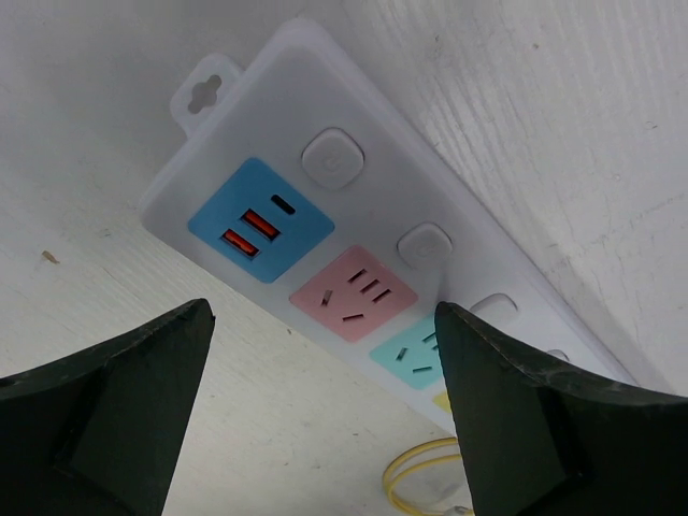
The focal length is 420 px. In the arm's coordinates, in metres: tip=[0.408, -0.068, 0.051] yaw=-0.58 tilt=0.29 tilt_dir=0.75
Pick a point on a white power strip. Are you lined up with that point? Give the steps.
White power strip: pixel (302, 192)
Where the gripper would land: (320, 303)
Gap right in the image ~ -0.004 m
Gap up in the image ~ 0.044 m
Image right, in the arm's axes = (cos(yaw), sin(yaw)) = (cos(-0.58), sin(-0.58)) = (0.836, -0.548)
Image up, in the arm's axes = (-sin(yaw), cos(yaw)) = (0.548, 0.836)
Move = gap right * image right + gap up * image up = -0.004 * (0.836, -0.548) + 0.044 * (0.548, 0.836) = (0.021, 0.039) m
Goal = tip + move = (0.408, -0.068) + (0.021, 0.039) = (0.429, -0.029) m
Length of the move = sqrt(0.021**2 + 0.039**2) = 0.044 m
Lined up (within 0.02 m)? 0.044 >= 0.02, so no
